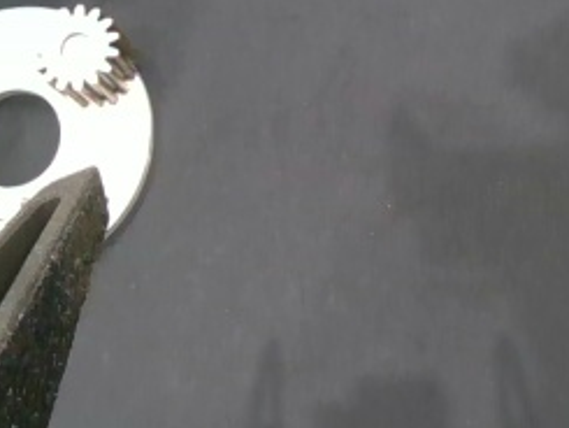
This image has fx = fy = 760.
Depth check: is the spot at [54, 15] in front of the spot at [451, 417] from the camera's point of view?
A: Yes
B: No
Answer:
B
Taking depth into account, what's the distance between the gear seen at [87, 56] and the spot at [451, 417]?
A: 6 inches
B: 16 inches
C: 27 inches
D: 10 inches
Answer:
D
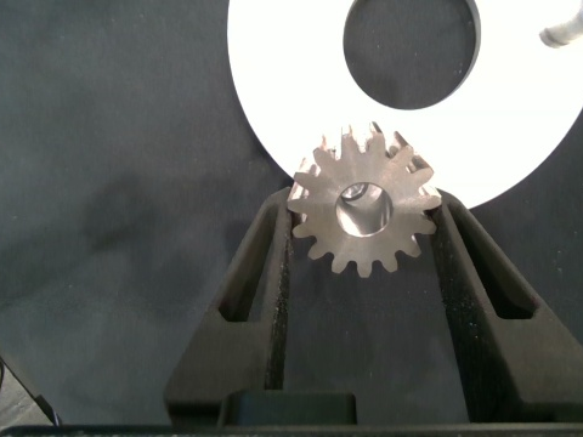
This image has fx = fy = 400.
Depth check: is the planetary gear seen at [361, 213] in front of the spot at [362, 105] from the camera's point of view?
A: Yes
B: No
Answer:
A
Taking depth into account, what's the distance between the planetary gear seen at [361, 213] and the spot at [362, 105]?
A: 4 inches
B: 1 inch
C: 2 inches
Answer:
C
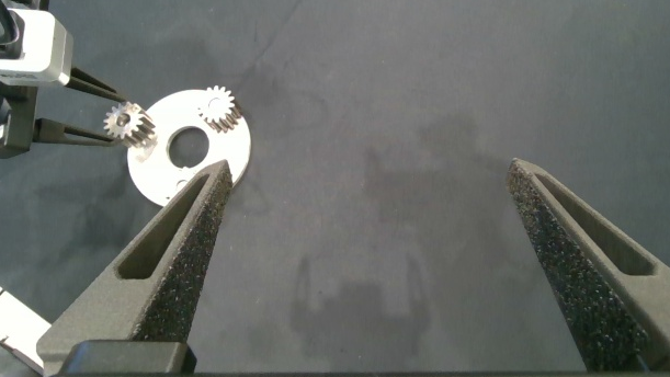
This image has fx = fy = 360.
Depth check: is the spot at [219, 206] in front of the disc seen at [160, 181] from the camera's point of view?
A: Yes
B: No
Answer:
A
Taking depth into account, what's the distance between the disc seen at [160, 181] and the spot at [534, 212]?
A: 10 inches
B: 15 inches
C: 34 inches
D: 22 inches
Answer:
B
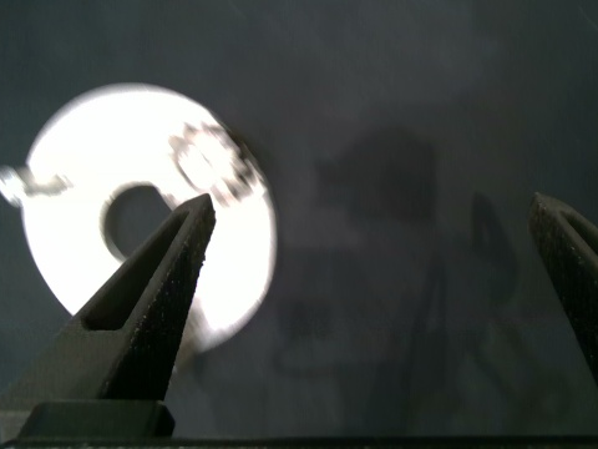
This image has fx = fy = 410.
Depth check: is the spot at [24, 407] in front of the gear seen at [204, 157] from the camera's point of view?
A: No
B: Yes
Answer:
B
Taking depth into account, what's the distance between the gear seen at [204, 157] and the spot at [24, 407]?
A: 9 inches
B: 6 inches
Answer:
B
